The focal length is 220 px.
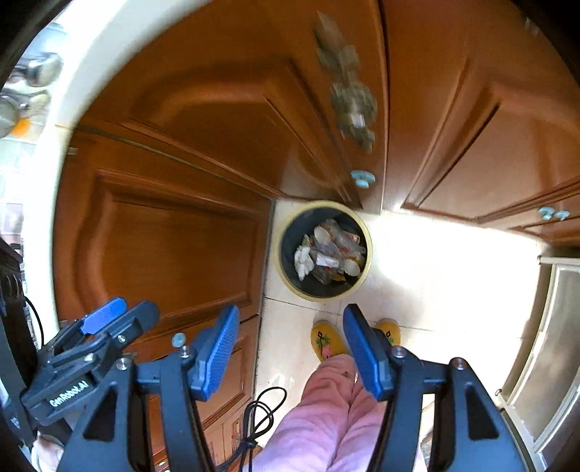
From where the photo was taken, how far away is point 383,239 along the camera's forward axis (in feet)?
2.213

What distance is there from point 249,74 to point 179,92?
0.074 m

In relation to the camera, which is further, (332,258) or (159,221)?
(332,258)

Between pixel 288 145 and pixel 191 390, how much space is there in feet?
0.914

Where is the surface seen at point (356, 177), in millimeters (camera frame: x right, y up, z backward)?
(99, 108, -312)

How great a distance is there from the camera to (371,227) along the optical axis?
68.7 centimetres

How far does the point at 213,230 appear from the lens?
516mm

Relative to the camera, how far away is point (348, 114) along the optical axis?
148 millimetres

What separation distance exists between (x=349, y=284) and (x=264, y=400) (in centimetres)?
71.4

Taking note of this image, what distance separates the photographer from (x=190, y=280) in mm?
461

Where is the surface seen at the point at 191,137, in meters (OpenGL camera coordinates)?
(-0.141, 0.159, -0.264)

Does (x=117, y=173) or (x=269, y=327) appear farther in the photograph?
(x=269, y=327)

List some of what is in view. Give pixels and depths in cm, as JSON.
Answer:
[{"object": "bin", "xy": [286, 276], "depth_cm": 55.8}, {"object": "trash", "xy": [328, 254], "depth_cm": 63.1}]

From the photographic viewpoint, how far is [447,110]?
12.1 centimetres

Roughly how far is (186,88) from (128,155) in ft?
0.710

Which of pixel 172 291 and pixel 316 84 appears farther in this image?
pixel 172 291

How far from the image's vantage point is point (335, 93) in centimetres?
13.0

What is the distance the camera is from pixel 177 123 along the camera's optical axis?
0.213 meters
